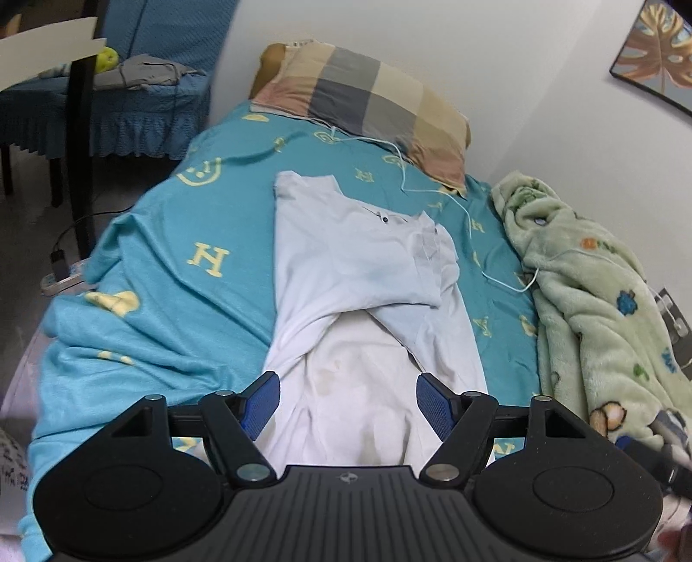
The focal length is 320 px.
Which is closest to the camera between the teal bed sheet seen at (173,276) and the green fleece blanket seen at (597,294)?
=> The teal bed sheet.
Please report the distance between the lens and the blue covered chair seen at (108,108). A rough figure will do.
=> ~59 centimetres.
How far is the spot at (387,314) from me, looking through this camera? A rough figure will do.
=> ~37 centimetres.
which one is more distant the checked pillow seen at (367,99) or the white shirt seen at (359,276)
=> The checked pillow.
Can you measure the blue covered chair seen at (108,108) to the spot at (157,308)? A rough figure will do.
=> ~81 centimetres.
Which would the camera see as farther away: the spot at (299,424) or the spot at (230,271)?
=> The spot at (230,271).
Which sits in front relative to the camera, the spot at (447,263) or the spot at (435,36)?
=> The spot at (447,263).
